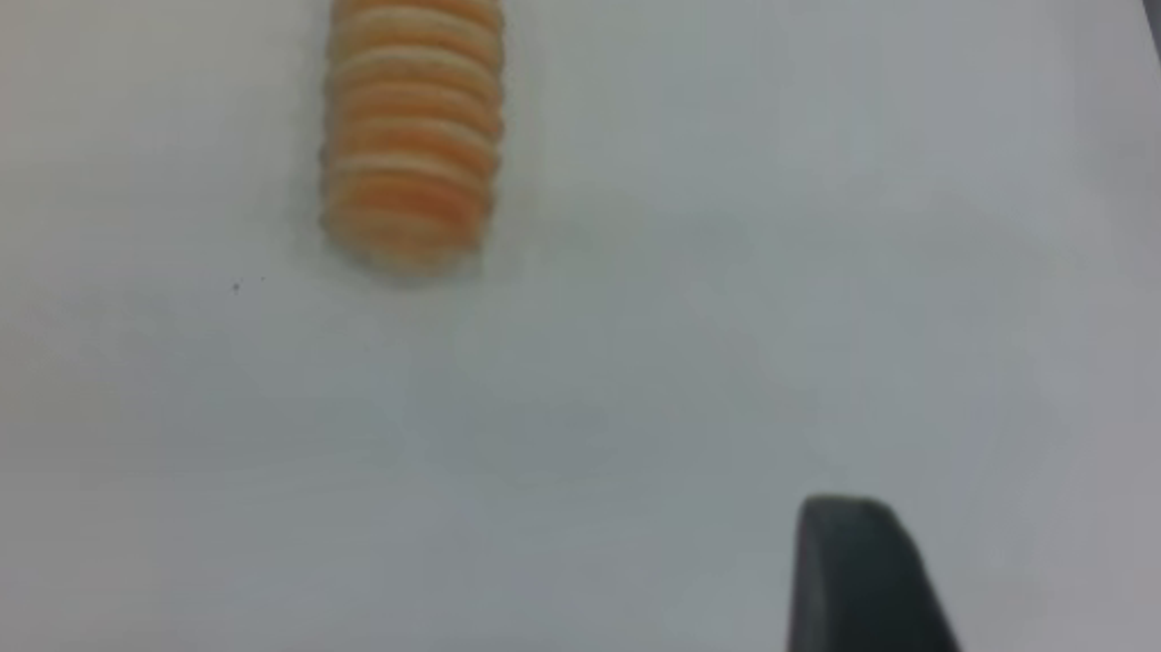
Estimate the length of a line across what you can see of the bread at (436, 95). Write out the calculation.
Real size ≈ 6.3 cm
Edge pixels: (323, 92), (502, 98)
Apparent size = √((502 − 323)² + (98 − 92)²) = 179 px
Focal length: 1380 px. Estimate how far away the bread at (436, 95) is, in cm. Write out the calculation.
Distance = focal length × real size / apparent size = 1380 × 6.3 / 179 = 48.6 cm
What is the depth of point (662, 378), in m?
0.469
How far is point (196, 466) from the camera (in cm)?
43.8
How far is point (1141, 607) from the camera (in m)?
0.443
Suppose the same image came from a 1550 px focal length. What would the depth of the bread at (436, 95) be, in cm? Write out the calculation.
Distance = focal length × real size / apparent size = 1550 × 6.3 / 179 = 54.6 cm
